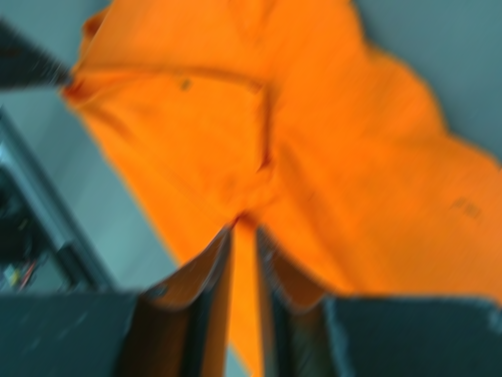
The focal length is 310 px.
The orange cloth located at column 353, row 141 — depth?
~19.0 cm

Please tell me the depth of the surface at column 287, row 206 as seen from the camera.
~21.7 cm

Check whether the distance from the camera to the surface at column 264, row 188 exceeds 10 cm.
yes

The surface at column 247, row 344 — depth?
~24.5 cm

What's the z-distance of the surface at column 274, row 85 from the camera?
~20.8 cm

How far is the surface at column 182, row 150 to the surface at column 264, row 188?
~8.3 cm

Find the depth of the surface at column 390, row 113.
~17.4 cm

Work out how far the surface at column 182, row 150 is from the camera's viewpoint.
~25.5 cm

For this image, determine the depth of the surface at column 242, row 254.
~23.4 cm

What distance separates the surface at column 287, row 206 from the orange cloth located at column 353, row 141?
~6.2 cm

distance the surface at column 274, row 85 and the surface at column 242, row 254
~12.4 cm

